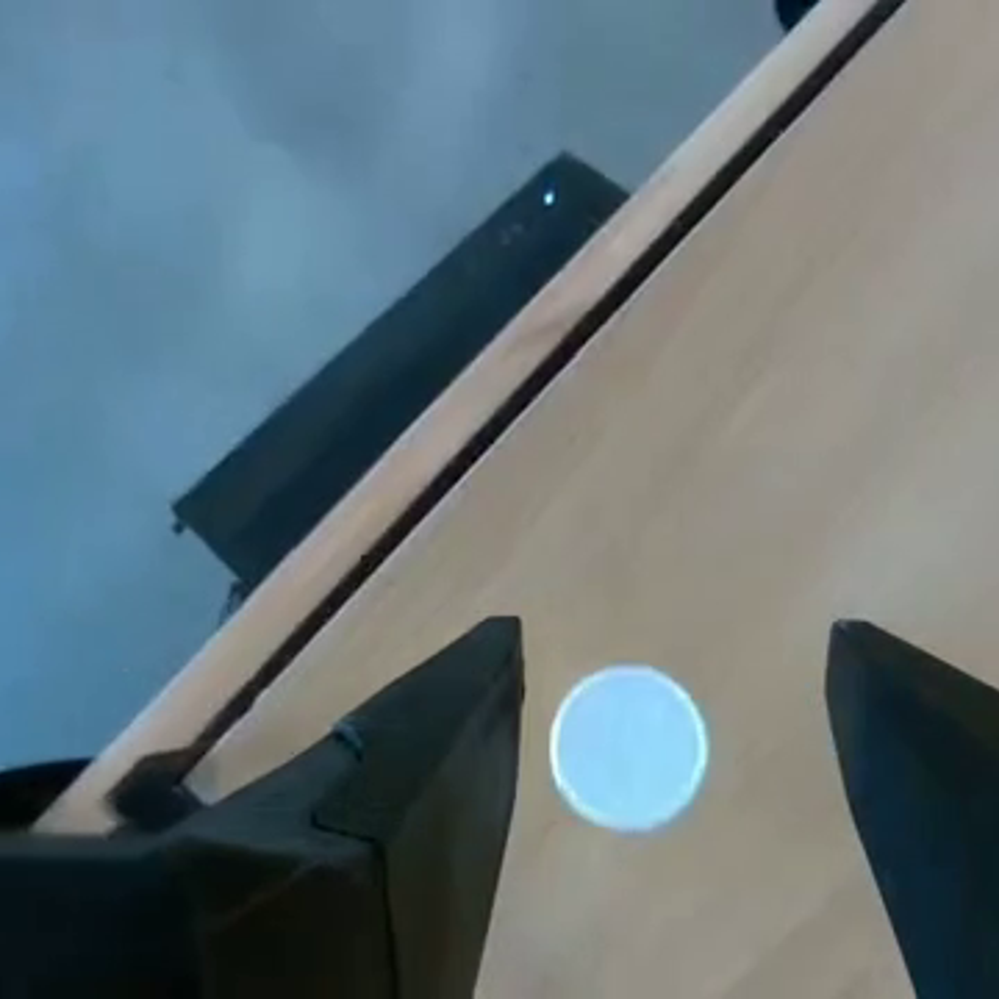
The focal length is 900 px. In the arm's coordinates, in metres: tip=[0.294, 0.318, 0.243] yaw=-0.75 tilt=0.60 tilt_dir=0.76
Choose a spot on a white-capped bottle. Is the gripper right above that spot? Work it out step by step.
White-capped bottle: at (628, 747)
Where the gripper would land: (661, 685)
Gap right in the image ≈ -0.006 m
Gap up in the image ≈ -0.010 m
Image right, in the arm's axes = (cos(yaw), sin(yaw)) = (cos(-0.75), sin(-0.75)) = (0.732, -0.682)
Image up, in the arm's axes = (-sin(yaw), cos(yaw)) = (0.682, 0.732)
Move = gap right × image right + gap up × image up = -0.006 × (0.732, -0.682) + (-0.010) × (0.682, 0.732) = (-0.011, -0.003) m
Goal = tip + move = (0.294, 0.318) + (-0.011, -0.003) = (0.283, 0.315) m
Distance to move = √((-0.011)² + (-0.003)²) = 0.011 m
Lined up (within 0.02 m)? 0.011 < 0.02, so yes
